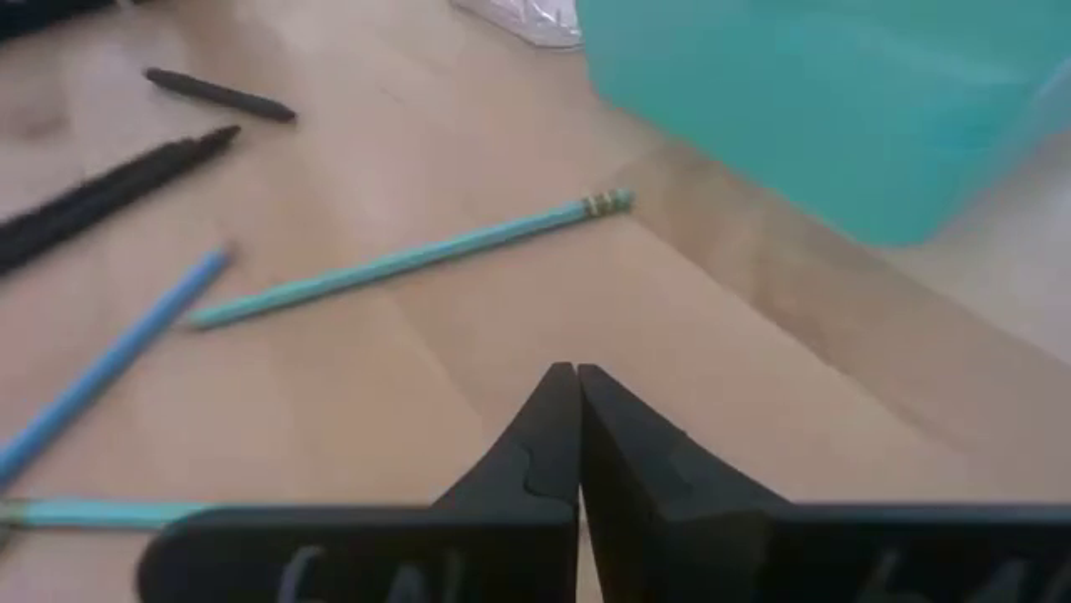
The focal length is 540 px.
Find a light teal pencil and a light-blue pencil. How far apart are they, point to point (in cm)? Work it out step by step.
Light teal pencil: at (604, 203), depth ≈ 22.1 cm
Light-blue pencil: at (79, 394), depth ≈ 19.3 cm
Gap in the image plane ≈ 20.7 cm
Depth gap = 22.1 − 19.3 = 2.8 cm
Straight-line distance = √(gap in the image plane² + depth gap²) = √(20.7² + 2.8²) = 20.9 cm
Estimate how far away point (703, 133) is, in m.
0.234
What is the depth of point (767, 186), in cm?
22.0
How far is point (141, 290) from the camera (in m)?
0.230
